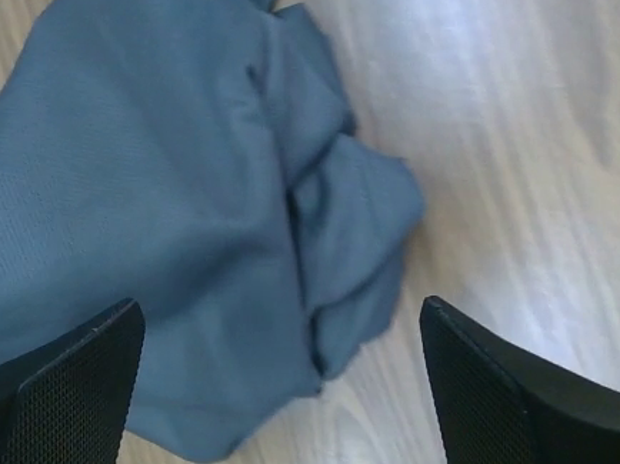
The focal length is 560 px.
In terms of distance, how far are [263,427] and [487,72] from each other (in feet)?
0.60

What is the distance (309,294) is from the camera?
0.20m

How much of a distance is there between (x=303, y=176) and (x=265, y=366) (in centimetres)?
6.9

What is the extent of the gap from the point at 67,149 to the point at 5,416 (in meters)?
0.10

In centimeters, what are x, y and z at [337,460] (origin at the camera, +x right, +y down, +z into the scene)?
(1.2, 10.3, 25.1)

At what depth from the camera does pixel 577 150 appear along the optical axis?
0.22m

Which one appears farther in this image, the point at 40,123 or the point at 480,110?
the point at 480,110

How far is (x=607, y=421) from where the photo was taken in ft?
0.22

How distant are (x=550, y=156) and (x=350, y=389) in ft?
0.42

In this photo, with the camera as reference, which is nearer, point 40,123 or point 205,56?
point 40,123

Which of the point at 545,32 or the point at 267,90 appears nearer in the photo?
the point at 267,90

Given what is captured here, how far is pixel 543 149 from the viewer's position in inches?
8.69

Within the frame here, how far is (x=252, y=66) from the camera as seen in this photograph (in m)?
0.19

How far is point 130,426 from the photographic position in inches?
10.25

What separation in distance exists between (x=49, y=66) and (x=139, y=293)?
0.245ft

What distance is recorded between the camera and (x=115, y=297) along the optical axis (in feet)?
0.55

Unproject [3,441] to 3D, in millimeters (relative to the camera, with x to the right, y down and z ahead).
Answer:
(-44, 30, 80)

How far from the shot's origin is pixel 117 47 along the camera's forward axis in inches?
7.09

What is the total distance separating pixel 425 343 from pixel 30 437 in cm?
9.6

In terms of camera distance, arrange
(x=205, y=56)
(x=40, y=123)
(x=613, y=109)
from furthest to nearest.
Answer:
(x=613, y=109)
(x=205, y=56)
(x=40, y=123)

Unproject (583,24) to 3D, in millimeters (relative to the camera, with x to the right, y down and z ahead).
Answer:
(104, -79, 213)

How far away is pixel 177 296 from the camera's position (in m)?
0.18

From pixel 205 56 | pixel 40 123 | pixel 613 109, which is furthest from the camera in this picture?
pixel 613 109
